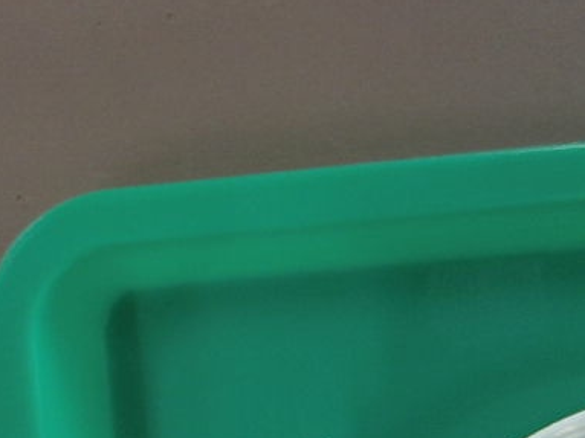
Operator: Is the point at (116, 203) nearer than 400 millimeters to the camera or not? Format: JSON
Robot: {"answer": true}
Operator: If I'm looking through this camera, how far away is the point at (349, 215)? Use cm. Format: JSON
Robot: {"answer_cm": 18}
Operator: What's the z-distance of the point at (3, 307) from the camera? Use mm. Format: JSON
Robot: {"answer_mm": 172}
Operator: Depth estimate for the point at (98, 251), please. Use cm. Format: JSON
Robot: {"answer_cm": 18}
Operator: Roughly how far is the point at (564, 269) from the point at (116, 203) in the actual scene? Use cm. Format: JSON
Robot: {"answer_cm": 13}
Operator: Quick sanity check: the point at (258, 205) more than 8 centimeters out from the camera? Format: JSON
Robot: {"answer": true}
